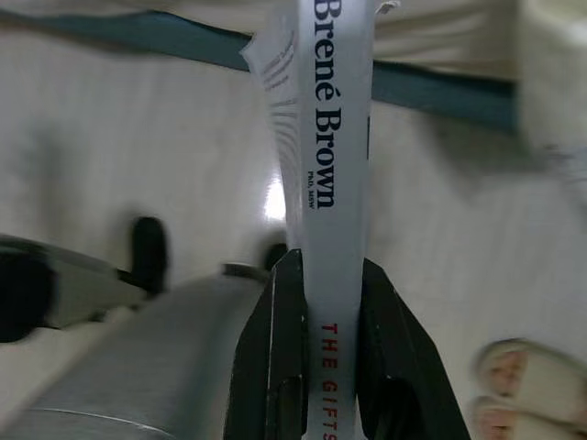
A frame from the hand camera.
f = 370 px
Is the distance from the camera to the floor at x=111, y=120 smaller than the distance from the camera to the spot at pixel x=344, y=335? no
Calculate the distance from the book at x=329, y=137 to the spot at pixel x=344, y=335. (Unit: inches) 1.6 inches
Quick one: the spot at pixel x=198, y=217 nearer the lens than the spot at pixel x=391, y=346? no
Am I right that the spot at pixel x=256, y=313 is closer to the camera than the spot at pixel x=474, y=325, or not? yes
